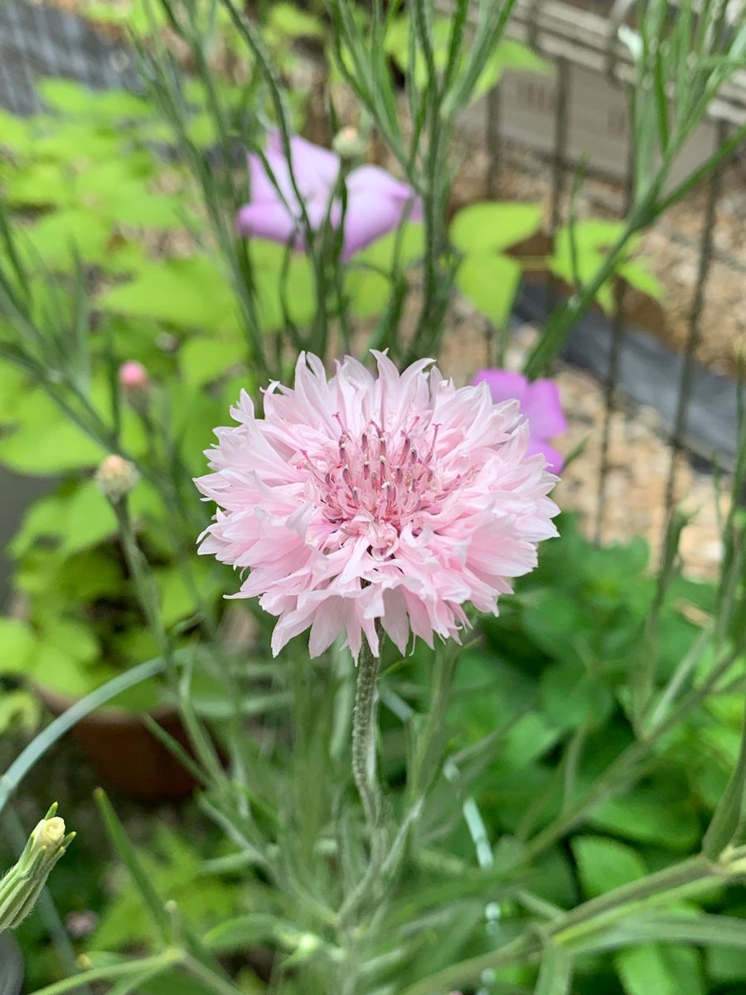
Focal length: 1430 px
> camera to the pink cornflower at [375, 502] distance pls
~18.1 cm
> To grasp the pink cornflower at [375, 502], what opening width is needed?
~4.4 cm
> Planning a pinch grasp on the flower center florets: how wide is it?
~1.6 cm
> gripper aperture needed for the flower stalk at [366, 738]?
~0.3 cm
